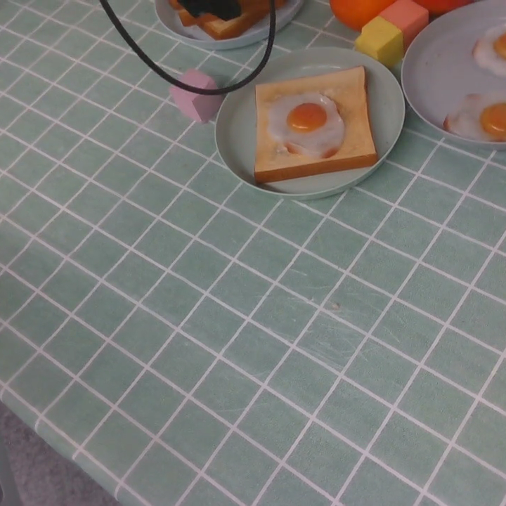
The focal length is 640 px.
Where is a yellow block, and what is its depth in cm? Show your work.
Location: (381, 39)
Endpoints: (362, 30), (403, 52)
Apparent size = sqrt((403 - 362)**2 + (52 - 30)**2) = 47 px
Physical size ~ 4.7 cm
Depth = focal length * physical size / apparent size = 640 * 4.7 / 47 = 64.0 cm
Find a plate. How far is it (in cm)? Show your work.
Location: (318, 60)
Endpoints: (243, 180), (383, 65)
Apparent size = sqrt((383 - 243)**2 + (180 - 65)**2) = 181 px
Physical size ~ 18.1 cm
Depth = focal length * physical size / apparent size = 640 * 18.1 / 181 = 64.0 cm
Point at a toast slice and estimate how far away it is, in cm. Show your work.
Location: (281, 166)
Endpoints: (257, 133), (369, 115)
Apparent size = sqrt((369 - 257)**2 + (133 - 115)**2) = 113 px
Physical size ~ 10.9 cm
Depth = focal length * physical size / apparent size = 640 * 10.9 / 113 = 61.7 cm
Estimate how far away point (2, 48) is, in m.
0.803
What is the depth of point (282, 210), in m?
0.591
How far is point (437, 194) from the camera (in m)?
0.568
